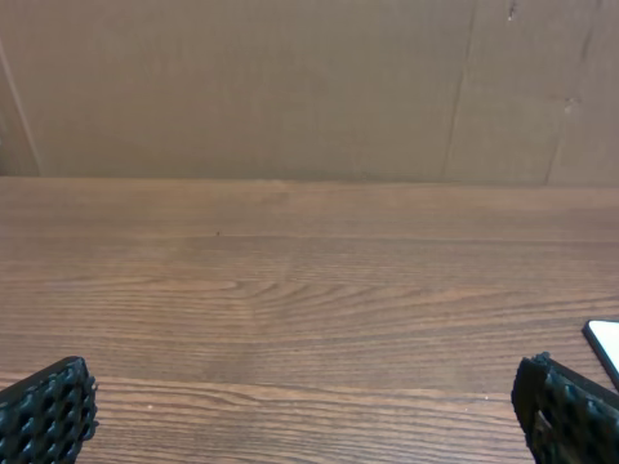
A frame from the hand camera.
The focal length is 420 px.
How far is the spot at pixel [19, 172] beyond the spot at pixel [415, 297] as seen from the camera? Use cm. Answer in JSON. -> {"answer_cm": 28.8}
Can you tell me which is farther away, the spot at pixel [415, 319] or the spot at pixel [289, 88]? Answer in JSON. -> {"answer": "spot at pixel [289, 88]"}
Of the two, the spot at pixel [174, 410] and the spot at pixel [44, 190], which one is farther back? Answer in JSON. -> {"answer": "spot at pixel [44, 190]"}
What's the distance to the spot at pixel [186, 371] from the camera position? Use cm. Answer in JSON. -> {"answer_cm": 30.9}
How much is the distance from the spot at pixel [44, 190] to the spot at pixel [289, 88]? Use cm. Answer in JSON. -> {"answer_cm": 38.6}
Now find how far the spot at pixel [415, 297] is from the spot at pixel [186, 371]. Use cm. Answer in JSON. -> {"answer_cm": 21.0}
